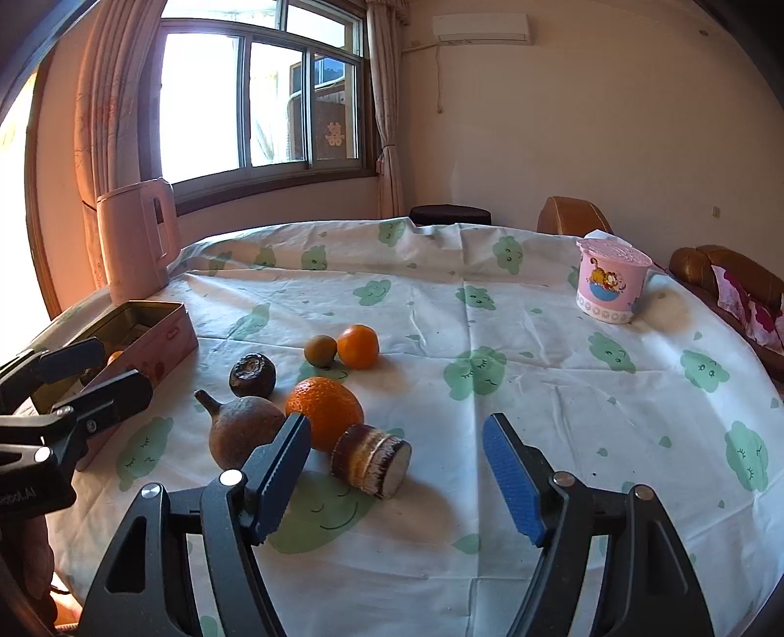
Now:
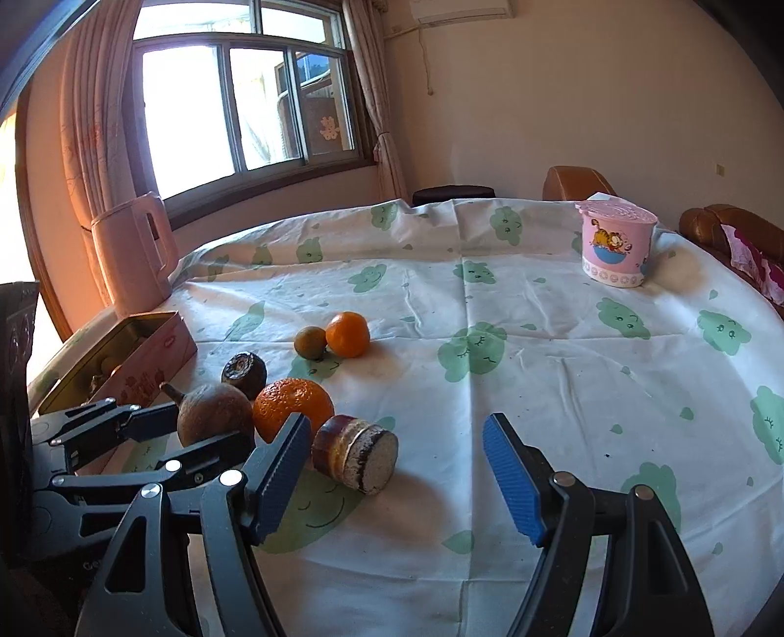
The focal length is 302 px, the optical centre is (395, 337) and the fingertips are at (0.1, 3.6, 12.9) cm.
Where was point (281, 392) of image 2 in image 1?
[311, 399]
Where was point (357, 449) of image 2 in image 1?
[379, 456]
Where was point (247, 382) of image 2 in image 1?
[257, 384]
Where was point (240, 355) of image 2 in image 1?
[250, 357]
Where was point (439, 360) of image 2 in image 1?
[444, 378]
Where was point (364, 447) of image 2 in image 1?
[386, 455]
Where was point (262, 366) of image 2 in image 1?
[273, 369]
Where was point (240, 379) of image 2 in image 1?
[250, 381]
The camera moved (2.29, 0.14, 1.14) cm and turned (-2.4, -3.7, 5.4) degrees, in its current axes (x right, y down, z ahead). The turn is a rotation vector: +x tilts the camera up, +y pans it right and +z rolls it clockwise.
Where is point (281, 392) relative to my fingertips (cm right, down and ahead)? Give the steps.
In image 1: (311, 399)
Lens distortion: too large to triangulate
Depth by eye ≈ 15.5 cm
Right of the camera ≈ -6.2 cm
Down from the camera ≈ 3.0 cm
Offset = (right, down, depth) − fingertips = (-6.2, 3.0, 15.5) − (0.1, 3.6, 12.9) = (-6.3, -0.6, 2.6) cm
Between the fingers? no
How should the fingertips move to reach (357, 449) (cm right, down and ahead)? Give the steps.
In image 1: (379, 456)
Lens distortion: small
With the camera's turn undone = (379, 456) rotated by (2.4, 3.7, -5.4) degrees = (409, 442)
Parallax in x = 409 − 357 = 52 px
Pixels from centre = 409 − 395 = 14 px
Depth = (focal length × move right − pixels from centre × move ahead) ÷ parallax = (302 × 2.29 − 14 × 1.14) ÷ 52 = (691.58 − 15.96) ÷ 52 = 675.62 ÷ 52 = 13.0 cm
Right of the camera ≈ -1.7 cm
Down from the camera ≈ 5.1 cm
Offset = (right, down, depth) − fingertips = (-1.7, 5.1, 13.0) − (0.1, 3.6, 12.9) = (-1.8, 1.5, 0.1) cm
Between the fingers? maybe
